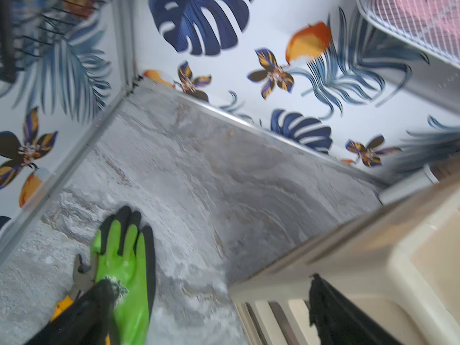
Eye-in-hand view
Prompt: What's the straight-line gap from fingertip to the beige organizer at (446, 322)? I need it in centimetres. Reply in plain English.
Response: The distance separating the beige organizer at (446, 322) from the fingertips is 12.3 cm.

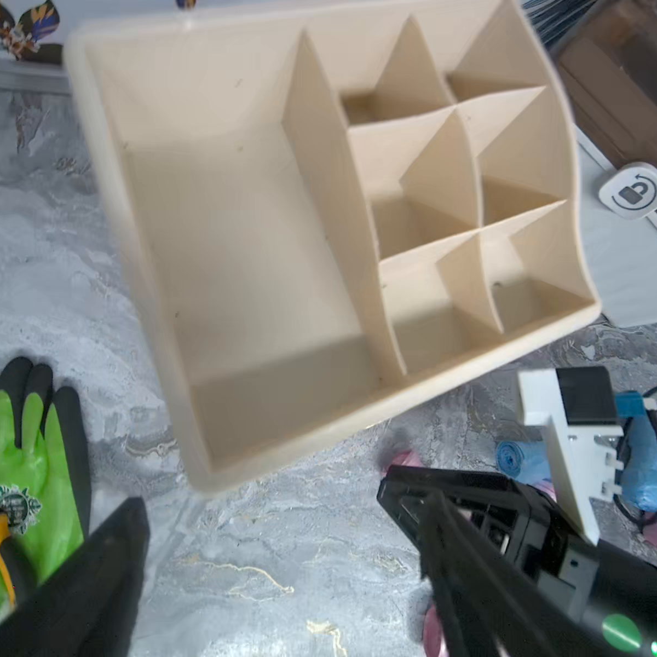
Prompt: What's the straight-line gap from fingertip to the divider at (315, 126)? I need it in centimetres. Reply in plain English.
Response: The distance separating the divider at (315, 126) from the fingertips is 14.8 cm.

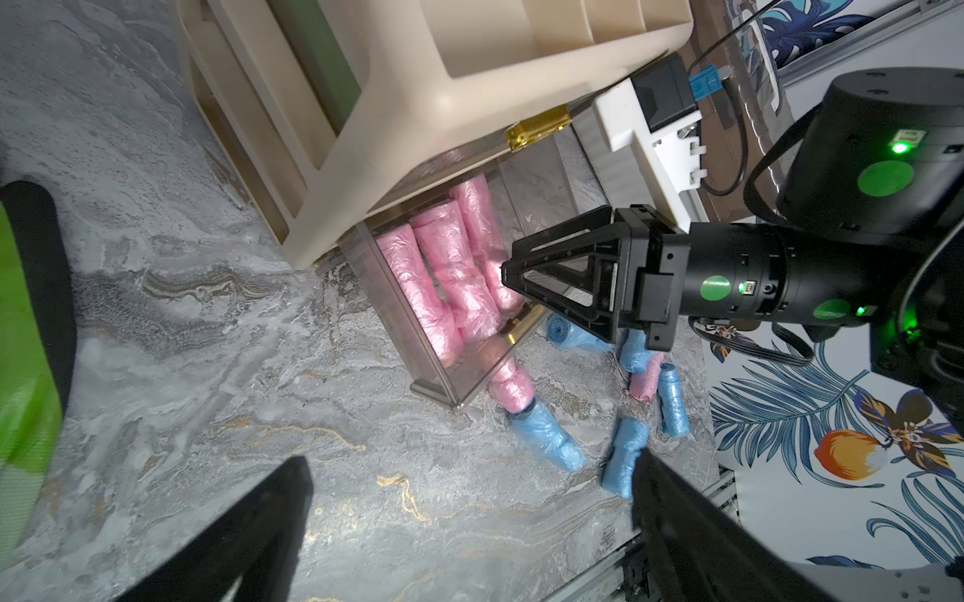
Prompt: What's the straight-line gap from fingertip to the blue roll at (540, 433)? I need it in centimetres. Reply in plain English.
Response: The distance separating the blue roll at (540, 433) from the fingertips is 31.0 cm.

